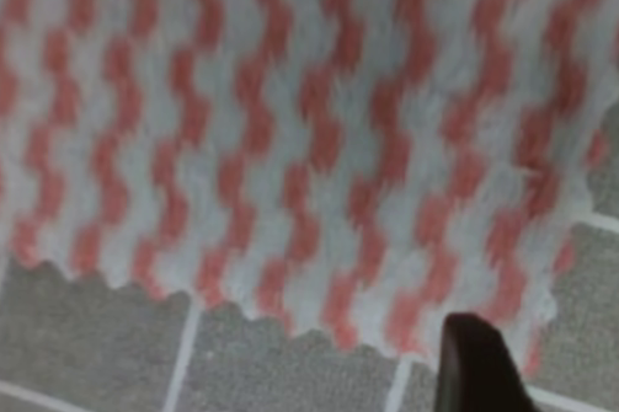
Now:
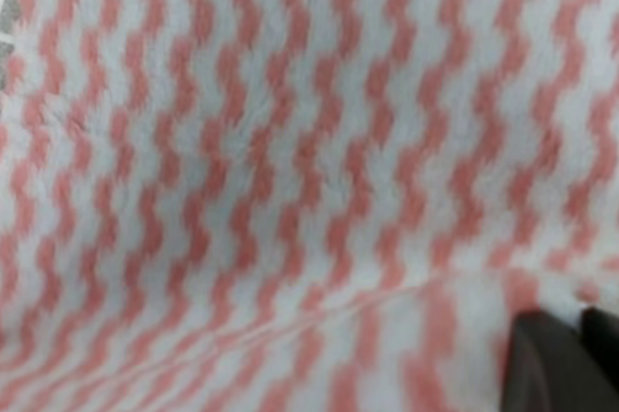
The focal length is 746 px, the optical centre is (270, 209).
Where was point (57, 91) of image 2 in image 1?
out of view
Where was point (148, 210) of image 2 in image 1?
out of view
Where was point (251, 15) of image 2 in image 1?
out of view
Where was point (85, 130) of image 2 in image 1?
out of view
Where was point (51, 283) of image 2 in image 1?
out of view
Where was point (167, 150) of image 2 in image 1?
out of view
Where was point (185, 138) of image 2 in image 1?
out of view
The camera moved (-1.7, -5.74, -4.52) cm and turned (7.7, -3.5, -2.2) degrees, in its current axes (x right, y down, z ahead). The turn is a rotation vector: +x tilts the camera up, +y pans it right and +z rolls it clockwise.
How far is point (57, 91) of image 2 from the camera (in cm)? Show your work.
Same point in image 1: out of view, so can't triangulate
Depth ≈ 18.8 cm
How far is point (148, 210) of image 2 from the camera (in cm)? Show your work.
Same point in image 1: out of view, so can't triangulate
Depth ≈ 18.0 cm
